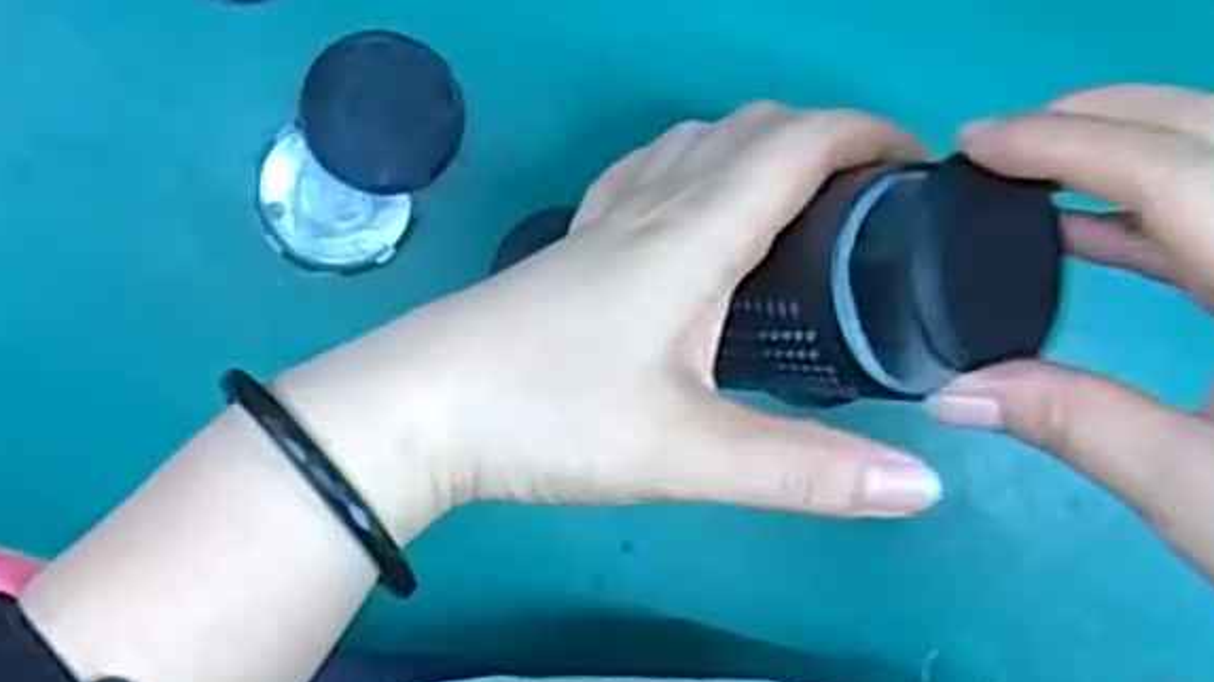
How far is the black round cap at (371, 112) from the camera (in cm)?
45.0
